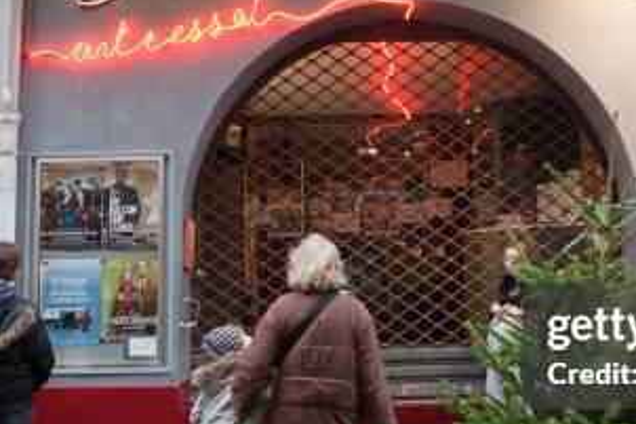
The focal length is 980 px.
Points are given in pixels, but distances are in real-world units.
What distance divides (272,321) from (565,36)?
405 centimetres

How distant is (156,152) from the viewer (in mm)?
7666

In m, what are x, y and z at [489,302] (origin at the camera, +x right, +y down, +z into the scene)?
(1.50, 0.79, 8.49)

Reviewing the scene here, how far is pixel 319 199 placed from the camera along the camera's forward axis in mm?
9106

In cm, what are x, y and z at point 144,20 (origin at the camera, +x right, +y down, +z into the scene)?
(-136, -151, 784)

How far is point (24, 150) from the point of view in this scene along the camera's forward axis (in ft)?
25.4

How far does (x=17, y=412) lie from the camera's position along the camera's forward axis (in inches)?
205

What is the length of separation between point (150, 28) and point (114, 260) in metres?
1.84

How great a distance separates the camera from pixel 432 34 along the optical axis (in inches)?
332

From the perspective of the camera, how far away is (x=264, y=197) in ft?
29.7

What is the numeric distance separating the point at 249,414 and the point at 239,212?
155 inches

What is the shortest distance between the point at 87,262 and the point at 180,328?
33.6 inches

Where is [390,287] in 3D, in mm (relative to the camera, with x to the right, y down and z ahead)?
(640, 665, 8586)

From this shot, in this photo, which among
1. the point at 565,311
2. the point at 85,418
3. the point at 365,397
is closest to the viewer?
the point at 565,311

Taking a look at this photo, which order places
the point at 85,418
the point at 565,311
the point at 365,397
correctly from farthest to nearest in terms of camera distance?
the point at 85,418 → the point at 365,397 → the point at 565,311

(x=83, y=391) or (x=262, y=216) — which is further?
(x=262, y=216)

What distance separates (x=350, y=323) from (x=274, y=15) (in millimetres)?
3653

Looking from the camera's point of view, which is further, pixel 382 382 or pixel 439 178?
pixel 439 178

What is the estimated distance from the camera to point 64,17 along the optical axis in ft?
25.9

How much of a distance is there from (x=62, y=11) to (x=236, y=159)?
6.59 feet

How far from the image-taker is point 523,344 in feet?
12.4

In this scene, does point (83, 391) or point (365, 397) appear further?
point (83, 391)

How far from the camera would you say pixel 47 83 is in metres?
7.83
